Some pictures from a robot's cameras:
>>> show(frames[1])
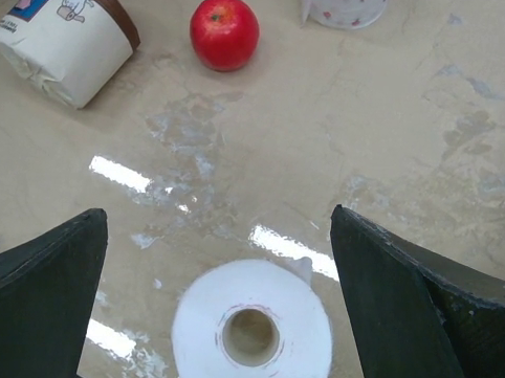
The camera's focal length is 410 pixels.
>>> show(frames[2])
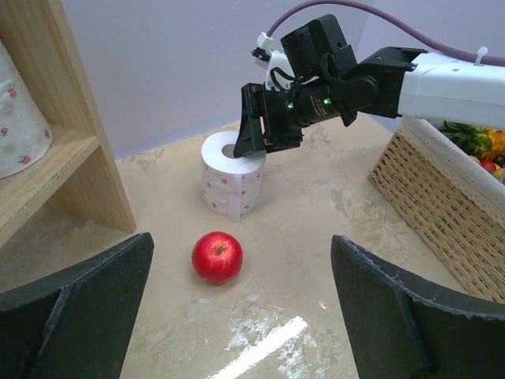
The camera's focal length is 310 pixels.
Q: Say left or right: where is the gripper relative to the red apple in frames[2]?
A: Right
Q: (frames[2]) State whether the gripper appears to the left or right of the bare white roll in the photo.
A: Right
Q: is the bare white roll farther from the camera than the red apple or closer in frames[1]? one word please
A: Closer
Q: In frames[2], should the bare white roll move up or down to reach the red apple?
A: Down
